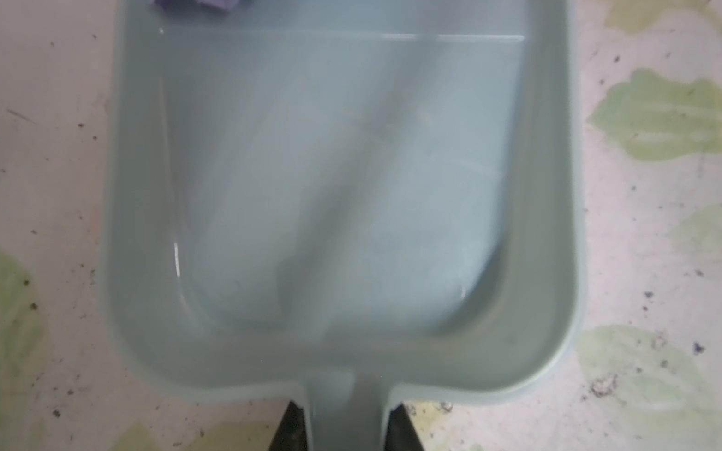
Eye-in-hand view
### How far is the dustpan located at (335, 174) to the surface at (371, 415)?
0.063 m

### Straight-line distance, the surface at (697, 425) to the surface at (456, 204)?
0.107 m

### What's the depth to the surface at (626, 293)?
0.107 m

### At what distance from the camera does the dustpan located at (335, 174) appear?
0.097 m

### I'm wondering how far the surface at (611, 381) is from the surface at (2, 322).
0.199 m

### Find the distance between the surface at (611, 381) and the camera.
0.107 m

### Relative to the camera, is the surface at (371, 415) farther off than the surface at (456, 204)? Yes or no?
No

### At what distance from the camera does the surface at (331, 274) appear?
0.098 m

